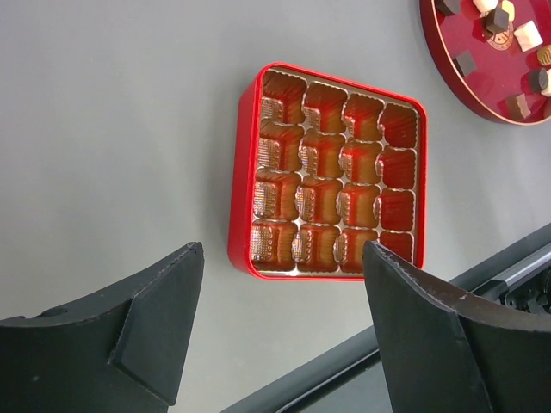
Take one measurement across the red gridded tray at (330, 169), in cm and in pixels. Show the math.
Physical span ~ 18.3 cm
Edges: (325, 280), (332, 76)
Apparent span = sqrt((332 - 325)**2 + (280 - 76)**2) = 204 px
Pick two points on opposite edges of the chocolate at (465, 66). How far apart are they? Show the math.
Physical span ~ 2.6 cm
Edges: (460, 54), (469, 73)
Apparent span = sqrt((469 - 460)**2 + (73 - 54)**2) = 21 px
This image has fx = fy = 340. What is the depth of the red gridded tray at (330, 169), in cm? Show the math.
Depth = focal length * physical span / apparent span = 340 * 18.3 / 204 = 30.5 cm
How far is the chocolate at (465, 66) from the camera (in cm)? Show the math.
Depth = focal length * physical span / apparent span = 340 * 2.6 / 21 = 42.1 cm
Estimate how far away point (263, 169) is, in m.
0.313
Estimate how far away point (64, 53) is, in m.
0.270
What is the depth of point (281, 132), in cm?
31.2
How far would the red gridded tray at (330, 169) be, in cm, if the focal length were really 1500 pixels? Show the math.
Depth = focal length * physical span / apparent span = 1500 * 18.3 / 204 = 134.6 cm
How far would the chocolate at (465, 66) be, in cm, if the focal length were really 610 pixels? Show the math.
Depth = focal length * physical span / apparent span = 610 * 2.6 / 21 = 75.5 cm
